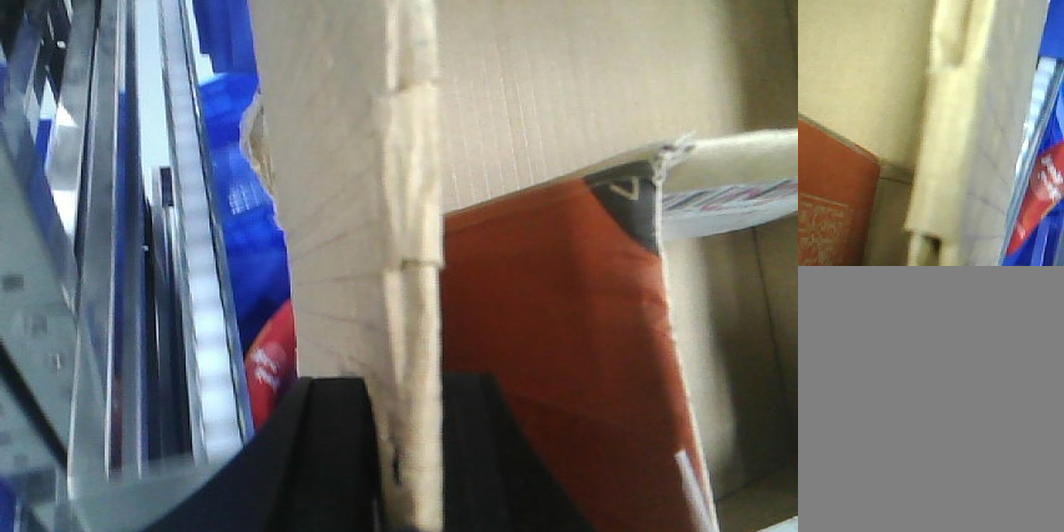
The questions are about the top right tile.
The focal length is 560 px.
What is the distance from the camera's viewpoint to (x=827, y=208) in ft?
0.520

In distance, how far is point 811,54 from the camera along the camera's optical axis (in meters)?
0.290

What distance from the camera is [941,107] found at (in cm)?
8.1

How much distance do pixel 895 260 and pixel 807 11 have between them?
0.141m

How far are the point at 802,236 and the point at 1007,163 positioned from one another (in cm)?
6.7

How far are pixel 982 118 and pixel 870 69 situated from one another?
198 millimetres

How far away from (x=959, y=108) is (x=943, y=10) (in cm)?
1.6

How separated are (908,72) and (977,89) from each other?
0.204 m

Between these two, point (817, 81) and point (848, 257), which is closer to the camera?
point (848, 257)

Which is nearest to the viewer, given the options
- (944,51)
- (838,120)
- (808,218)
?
(944,51)

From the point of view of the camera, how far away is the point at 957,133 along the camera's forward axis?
3.19 inches

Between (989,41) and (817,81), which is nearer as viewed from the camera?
(989,41)

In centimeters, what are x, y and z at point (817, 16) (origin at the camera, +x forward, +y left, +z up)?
(29.4, 5.8, 6.0)

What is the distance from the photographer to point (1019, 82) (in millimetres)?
190

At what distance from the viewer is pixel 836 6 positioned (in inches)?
11.59

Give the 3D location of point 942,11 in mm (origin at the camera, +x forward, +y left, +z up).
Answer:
(86, -2, 18)

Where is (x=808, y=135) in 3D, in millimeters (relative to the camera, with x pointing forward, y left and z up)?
(140, 30, -1)

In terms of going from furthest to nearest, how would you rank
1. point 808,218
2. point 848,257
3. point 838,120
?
point 838,120 > point 848,257 > point 808,218

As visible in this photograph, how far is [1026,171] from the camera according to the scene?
25.01 inches

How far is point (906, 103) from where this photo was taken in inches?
11.09

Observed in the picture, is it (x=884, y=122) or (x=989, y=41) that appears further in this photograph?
(x=884, y=122)

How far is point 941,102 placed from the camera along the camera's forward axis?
0.268ft
